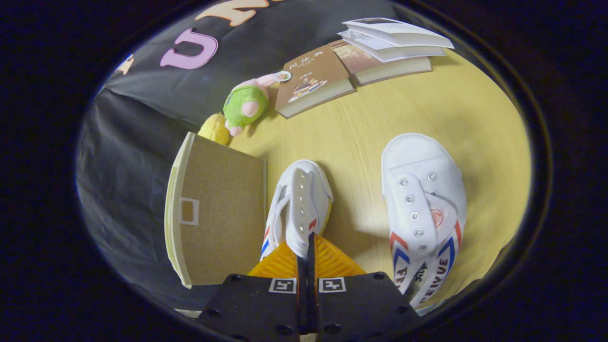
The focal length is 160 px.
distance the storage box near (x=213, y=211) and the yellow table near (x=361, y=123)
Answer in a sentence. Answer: The direct distance between the storage box near (x=213, y=211) and the yellow table near (x=361, y=123) works out to 26.9 cm.
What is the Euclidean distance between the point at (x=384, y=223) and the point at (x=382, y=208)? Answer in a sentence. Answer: The estimated distance from the point at (x=382, y=208) to the point at (x=384, y=223) is 2.1 cm.
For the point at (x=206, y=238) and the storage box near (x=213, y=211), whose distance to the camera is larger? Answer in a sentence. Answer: Ranking the point at (x=206, y=238) and the storage box near (x=213, y=211) by depth, the farther comes out as the storage box near (x=213, y=211).
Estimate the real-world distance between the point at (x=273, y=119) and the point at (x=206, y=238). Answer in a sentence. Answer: Measured point to point, the point at (x=273, y=119) and the point at (x=206, y=238) are 32.3 cm apart.
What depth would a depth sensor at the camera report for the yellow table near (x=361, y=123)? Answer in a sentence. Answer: Looking through the camera, the yellow table near (x=361, y=123) is about 21.8 cm away.
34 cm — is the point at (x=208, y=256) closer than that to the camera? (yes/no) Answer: yes
